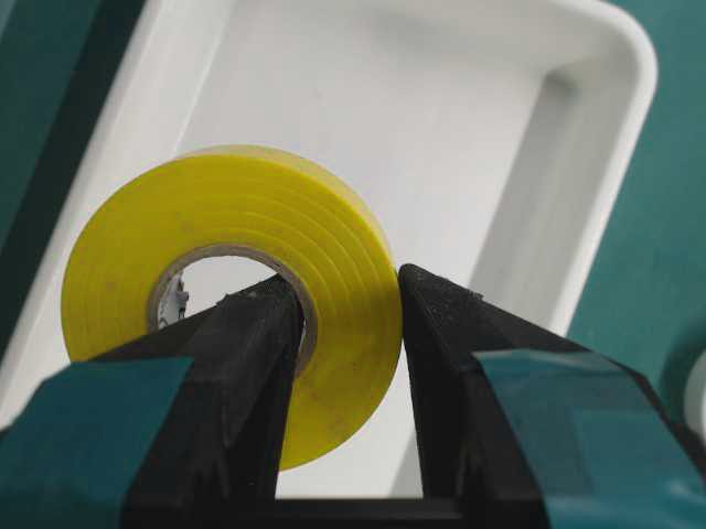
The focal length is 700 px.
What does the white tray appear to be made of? The white tray appears to be made of plastic.
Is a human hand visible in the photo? No, none is visible.
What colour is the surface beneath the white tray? Dark green or teal.
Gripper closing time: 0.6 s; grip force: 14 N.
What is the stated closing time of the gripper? The stated closing time of the gripper is 0.6 s.
i need the depth for the point at (x=559, y=90)
Tell me briefly. Around 0.346 m.
